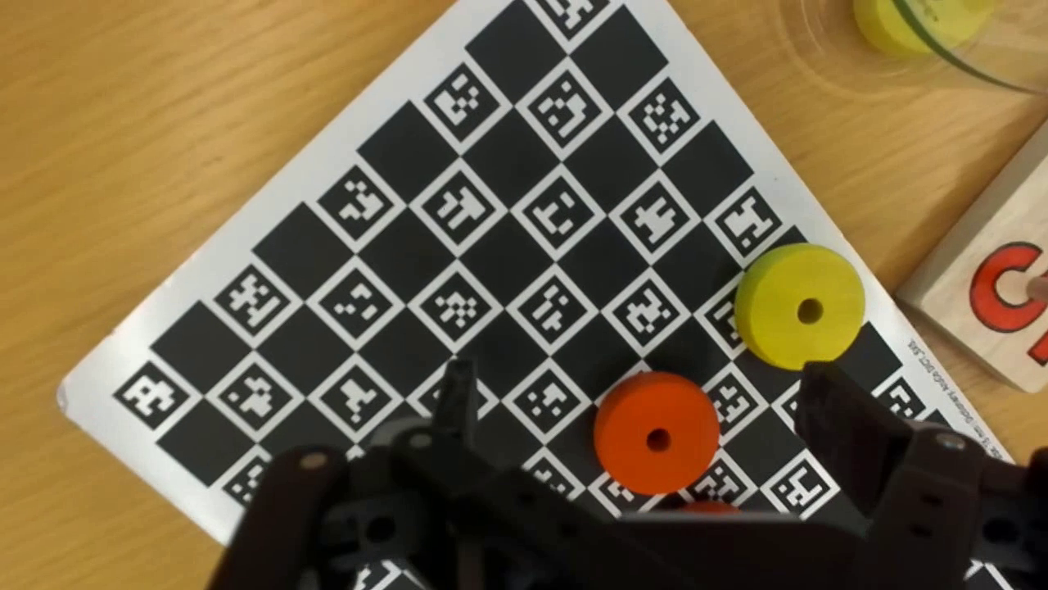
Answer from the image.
**Question:** Grasp planning: width of the orange block at pixel (x=656, y=433)? (in cm) Use a full sentence.
**Answer:** The span of the orange block at pixel (x=656, y=433) from edge to edge is 3.7 centimeters.

**Question:** distance camera the yellow block at pixel (x=800, y=304)
(in cm) Use a full sentence.
**Answer:** Relative to the camera, the yellow block at pixel (x=800, y=304) sits at a depth of 17.8 centimeters.

**Question:** What distance separates the checkered board from the camera? (in cm) Use a full sentence.
**Answer:** The distance between the lens and the checkered board is 16.9 centimeters.

